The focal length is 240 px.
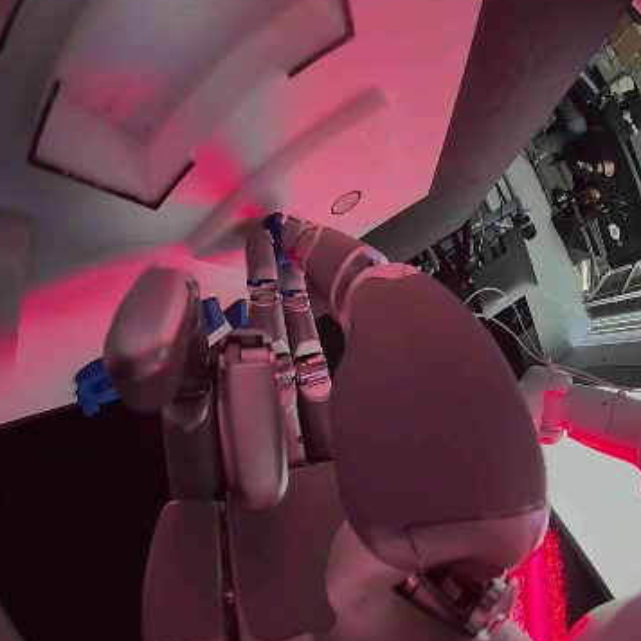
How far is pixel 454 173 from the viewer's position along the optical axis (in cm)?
21.9

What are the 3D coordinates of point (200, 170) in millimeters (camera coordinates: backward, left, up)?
(-80, 46, 45)

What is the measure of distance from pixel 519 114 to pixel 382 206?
0.158 meters

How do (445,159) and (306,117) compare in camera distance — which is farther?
(445,159)

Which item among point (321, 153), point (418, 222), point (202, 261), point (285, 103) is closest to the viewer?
point (285, 103)

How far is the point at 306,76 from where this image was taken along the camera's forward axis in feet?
0.218

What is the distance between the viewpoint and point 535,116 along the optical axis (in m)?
0.151

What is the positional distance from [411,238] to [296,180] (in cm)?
34.1

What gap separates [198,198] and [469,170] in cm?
27.6

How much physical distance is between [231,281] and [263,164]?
0.093m

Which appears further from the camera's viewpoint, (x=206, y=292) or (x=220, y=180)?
(x=206, y=292)

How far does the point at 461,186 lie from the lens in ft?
0.869

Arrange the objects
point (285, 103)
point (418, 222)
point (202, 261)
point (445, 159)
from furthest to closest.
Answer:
1. point (418, 222)
2. point (445, 159)
3. point (202, 261)
4. point (285, 103)

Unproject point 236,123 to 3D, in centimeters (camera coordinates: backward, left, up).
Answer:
(-7.1, 3.0, 5.4)

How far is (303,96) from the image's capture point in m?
0.074

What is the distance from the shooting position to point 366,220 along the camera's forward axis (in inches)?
8.23

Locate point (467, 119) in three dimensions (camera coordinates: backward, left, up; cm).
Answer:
(-13.2, -10.4, 12.0)

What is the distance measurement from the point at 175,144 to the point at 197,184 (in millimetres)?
39

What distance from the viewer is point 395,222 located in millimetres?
272

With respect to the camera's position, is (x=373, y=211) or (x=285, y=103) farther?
(x=373, y=211)

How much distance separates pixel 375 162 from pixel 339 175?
26 millimetres

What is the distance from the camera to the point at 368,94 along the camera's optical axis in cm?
8.4

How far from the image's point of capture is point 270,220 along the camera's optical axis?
125 mm
